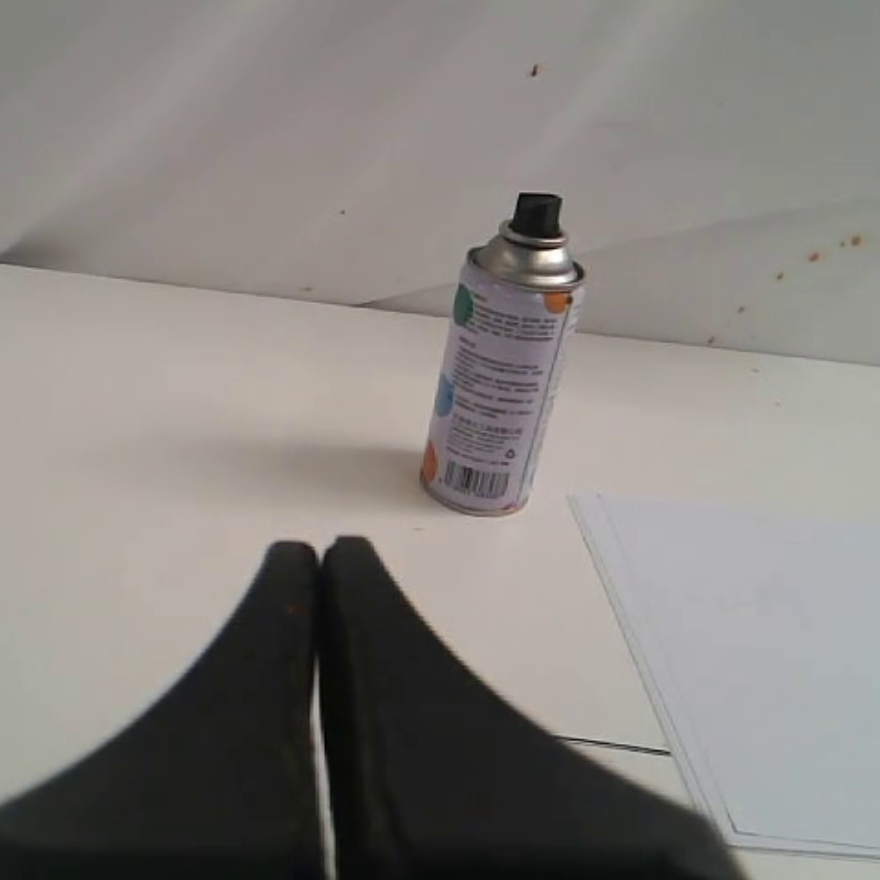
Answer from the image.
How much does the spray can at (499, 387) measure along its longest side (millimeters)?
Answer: 169mm.
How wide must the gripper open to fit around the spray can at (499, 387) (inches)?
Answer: 2.3in.
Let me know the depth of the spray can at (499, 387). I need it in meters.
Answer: 0.449m.
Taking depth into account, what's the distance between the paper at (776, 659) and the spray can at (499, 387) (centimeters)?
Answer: 17.1cm.
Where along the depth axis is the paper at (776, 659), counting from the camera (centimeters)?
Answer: 40.5cm.
